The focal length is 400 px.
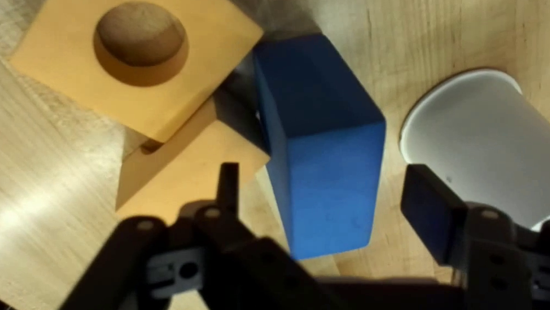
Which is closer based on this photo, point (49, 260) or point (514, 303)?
point (514, 303)

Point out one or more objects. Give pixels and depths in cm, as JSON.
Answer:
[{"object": "plain yellow block", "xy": [199, 165], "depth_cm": 19.2}, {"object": "upturned white cup", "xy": [498, 152], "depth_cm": 21.0}, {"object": "blue block", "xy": [325, 146], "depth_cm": 15.2}]

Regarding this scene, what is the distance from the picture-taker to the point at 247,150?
0.193 m

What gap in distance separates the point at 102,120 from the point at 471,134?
19.8 centimetres

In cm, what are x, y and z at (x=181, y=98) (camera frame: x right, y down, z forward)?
(-4.4, -2.6, 18.3)

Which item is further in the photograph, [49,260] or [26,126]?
[49,260]

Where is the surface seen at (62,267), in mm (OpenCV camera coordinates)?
(-149, 78, 275)

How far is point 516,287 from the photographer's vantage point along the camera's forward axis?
88 millimetres

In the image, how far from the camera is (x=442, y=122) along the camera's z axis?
23.7cm

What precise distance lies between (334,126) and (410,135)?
125mm

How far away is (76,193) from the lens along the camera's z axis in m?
0.235

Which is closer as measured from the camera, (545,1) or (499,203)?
(499,203)

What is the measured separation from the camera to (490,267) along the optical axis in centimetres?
9.4

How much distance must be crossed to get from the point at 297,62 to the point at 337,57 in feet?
0.060

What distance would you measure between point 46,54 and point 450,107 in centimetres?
20.9

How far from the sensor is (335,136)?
150 mm

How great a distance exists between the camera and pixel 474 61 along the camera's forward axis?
0.778 ft

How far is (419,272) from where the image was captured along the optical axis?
15.56 inches
